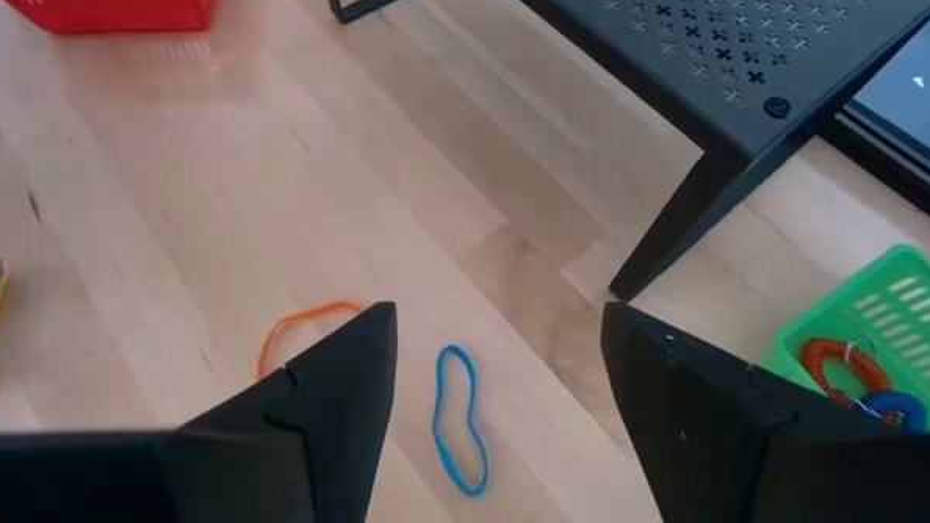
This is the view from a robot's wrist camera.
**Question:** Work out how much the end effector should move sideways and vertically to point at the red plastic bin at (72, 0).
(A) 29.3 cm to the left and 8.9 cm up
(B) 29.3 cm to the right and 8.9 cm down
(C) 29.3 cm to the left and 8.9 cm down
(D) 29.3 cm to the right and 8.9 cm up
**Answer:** (A)

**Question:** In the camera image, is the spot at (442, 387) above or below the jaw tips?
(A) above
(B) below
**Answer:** (B)

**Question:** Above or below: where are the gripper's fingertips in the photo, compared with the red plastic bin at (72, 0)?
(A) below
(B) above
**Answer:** (A)

